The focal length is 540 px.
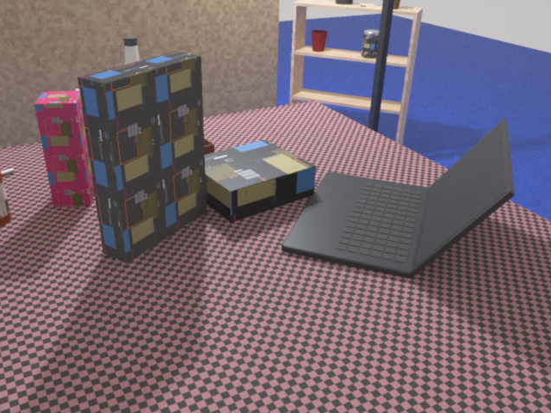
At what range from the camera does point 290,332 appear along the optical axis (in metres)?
0.72

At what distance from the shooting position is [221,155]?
107.1 centimetres

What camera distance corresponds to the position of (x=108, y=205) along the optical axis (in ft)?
2.65

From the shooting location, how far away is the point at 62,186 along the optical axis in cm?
97.7

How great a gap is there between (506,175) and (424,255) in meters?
0.16

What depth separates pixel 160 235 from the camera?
2.939ft

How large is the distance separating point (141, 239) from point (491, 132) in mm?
642

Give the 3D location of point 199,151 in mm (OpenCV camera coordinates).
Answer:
(-130, -94, 922)

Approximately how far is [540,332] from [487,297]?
0.09 m

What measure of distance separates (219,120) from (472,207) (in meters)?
0.80

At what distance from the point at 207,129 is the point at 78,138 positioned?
0.47 m

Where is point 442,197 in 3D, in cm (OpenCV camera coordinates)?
(29.2, -1.6, 96.1)

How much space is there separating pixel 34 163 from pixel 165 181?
17.88 inches

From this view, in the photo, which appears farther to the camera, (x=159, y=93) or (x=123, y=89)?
(x=159, y=93)

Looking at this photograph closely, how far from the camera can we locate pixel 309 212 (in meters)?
0.98

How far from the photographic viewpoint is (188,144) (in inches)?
35.18

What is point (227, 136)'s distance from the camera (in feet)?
4.38

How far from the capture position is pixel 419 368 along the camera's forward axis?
670 millimetres

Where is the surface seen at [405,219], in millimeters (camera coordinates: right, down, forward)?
(231, 24, 969)
